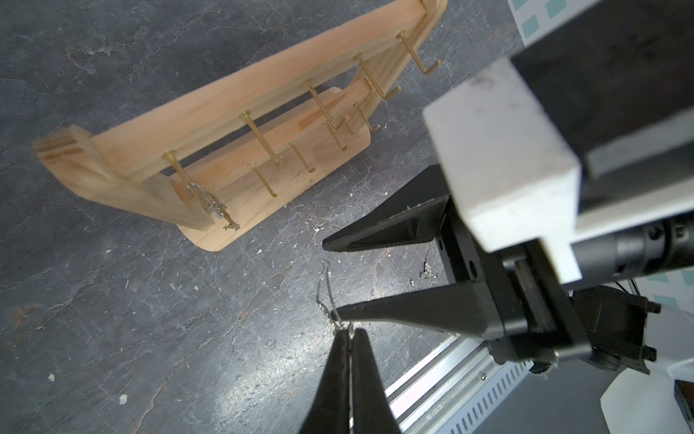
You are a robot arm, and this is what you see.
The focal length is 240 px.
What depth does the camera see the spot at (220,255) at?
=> 267 millimetres.
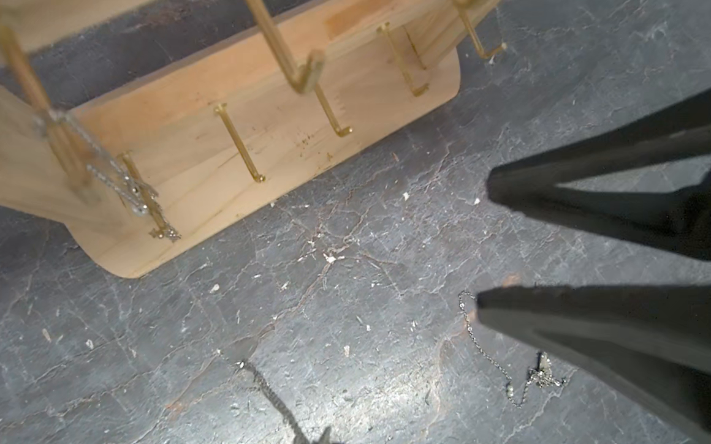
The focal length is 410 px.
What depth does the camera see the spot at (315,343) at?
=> 247 millimetres.
